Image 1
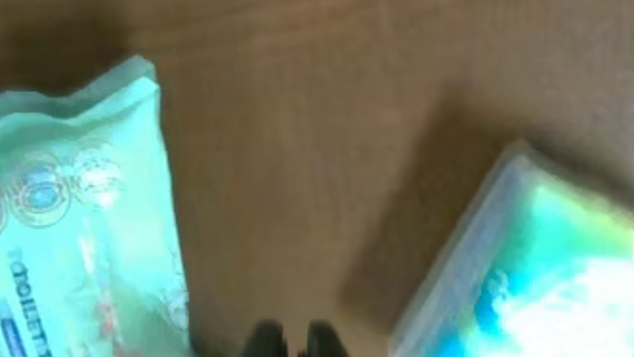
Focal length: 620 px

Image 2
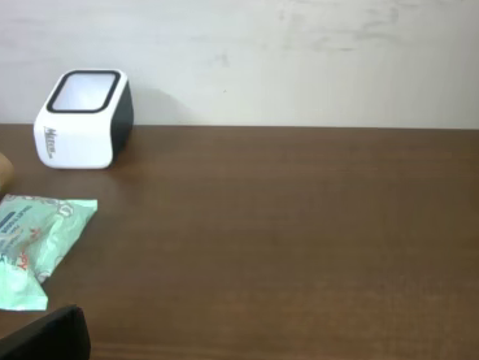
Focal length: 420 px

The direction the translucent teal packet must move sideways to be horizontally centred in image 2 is right.
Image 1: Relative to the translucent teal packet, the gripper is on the left.
